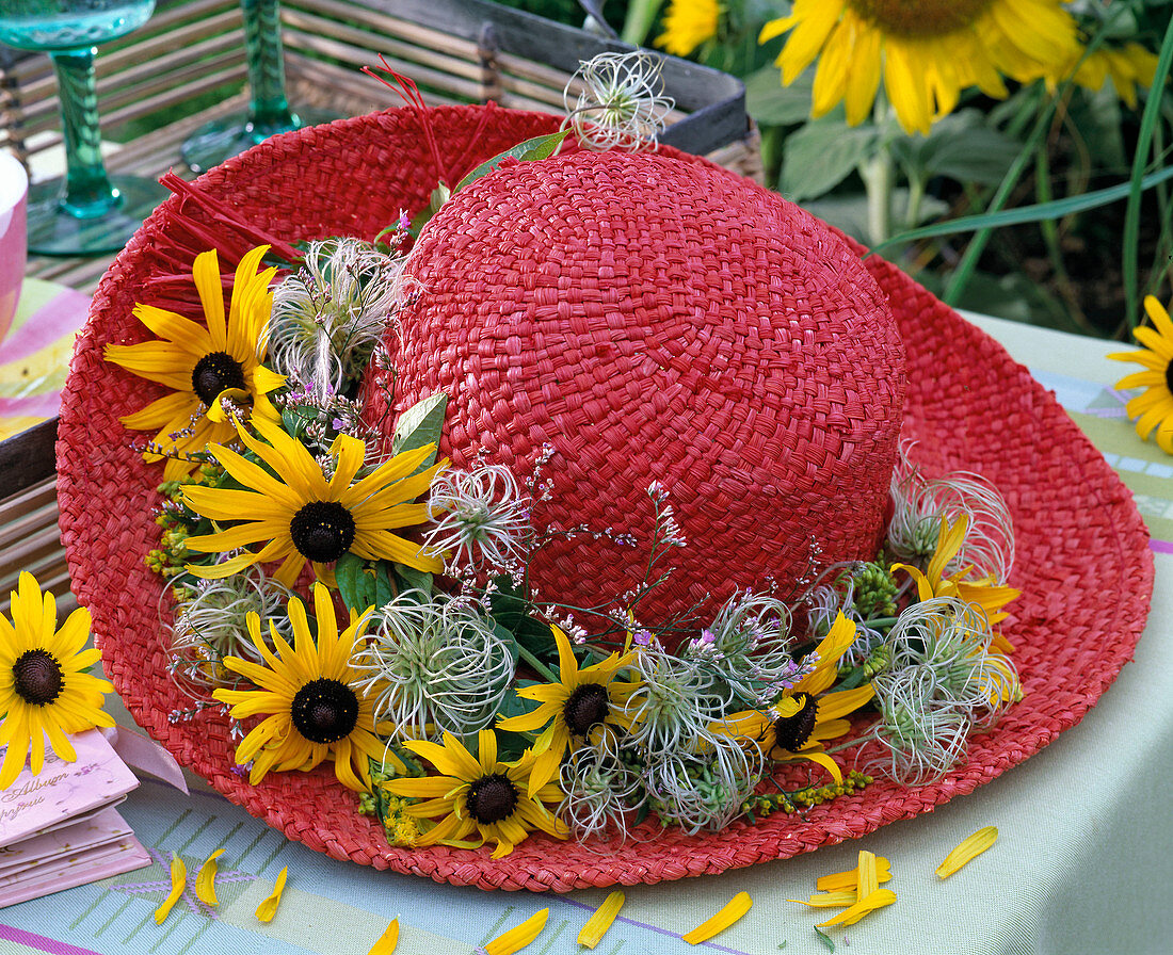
[INFO] distance from camera to the hat crown: 0.613 m
[INFO] distance the spot at pixel 589,495 to the flower wreath on hat at 449,597: 0.059 m
[INFO] spatial distance the red straw hat at 575,386 to the hat crown at 660,373: 0.030 m
